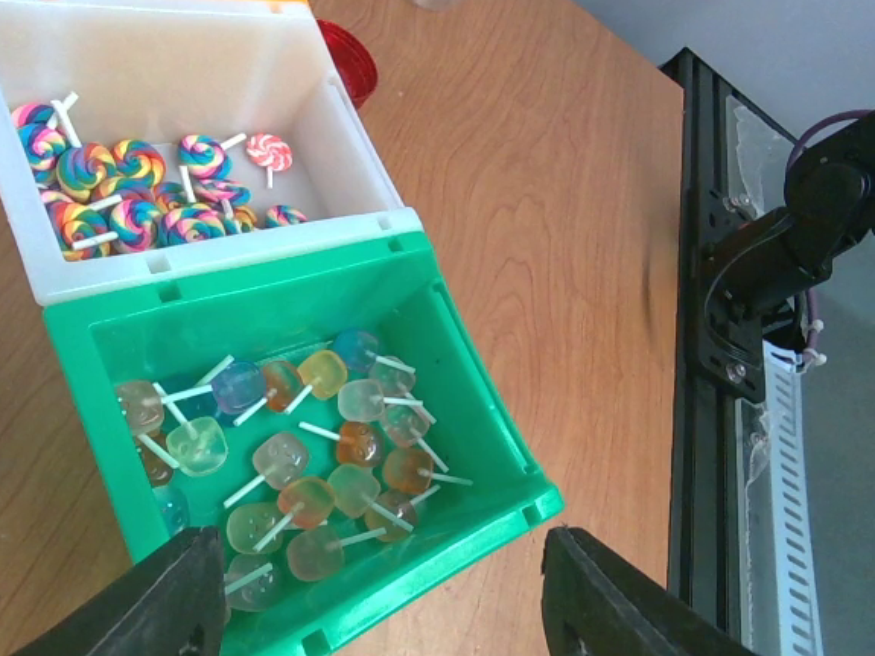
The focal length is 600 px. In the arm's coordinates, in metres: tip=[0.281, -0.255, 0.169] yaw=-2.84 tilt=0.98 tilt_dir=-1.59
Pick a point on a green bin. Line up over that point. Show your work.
Green bin: pixel (236, 280)
Going straight down, the gripper lands at: (205, 615)
Error right in the image ≈ -0.018 m (measured parallel to the ground, though from here the point appears right of the landing spot)
Error up in the image ≈ 0.098 m
Image right, in the arm's axes = (cos(yaw), sin(yaw)) = (cos(-2.84), sin(-2.84)) = (-0.955, -0.297)
Image up, in the arm's axes = (-sin(yaw), cos(yaw)) = (0.297, -0.955)
Move = error right × image right + error up × image up = -0.018 × (-0.955, -0.297) + 0.098 × (0.297, -0.955) = (0.046, -0.088) m
New position = tip + move = (0.281, -0.255) + (0.046, -0.088) = (0.327, -0.343) m
Distance to move = √(0.046² + (-0.088)²) = 0.099 m
Lined up to begin with (within 0.02 m)? 0.099 ≥ 0.02, so no
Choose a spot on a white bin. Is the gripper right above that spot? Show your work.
White bin: pixel (175, 52)
Going straight down, the gripper lands at: (205, 615)
Error right in the image ≈ -0.054 m
Error up in the image ≈ 0.211 m
Image right, in the arm's axes = (cos(yaw), sin(yaw)) = (cos(-2.84), sin(-2.84)) = (-0.955, -0.297)
Image up, in the arm's axes = (-sin(yaw), cos(yaw)) = (0.297, -0.955)
Move = error right × image right + error up × image up = -0.054 × (-0.955, -0.297) + 0.211 × (0.297, -0.955) = (0.114, -0.185) m
New position = tip + move = (0.281, -0.255) + (0.114, -0.185) = (0.395, -0.440) m
Distance to move = √(0.114² + (-0.185)²) = 0.217 m
Lined up (within 0.02 m)? 0.217 ≥ 0.02, so no
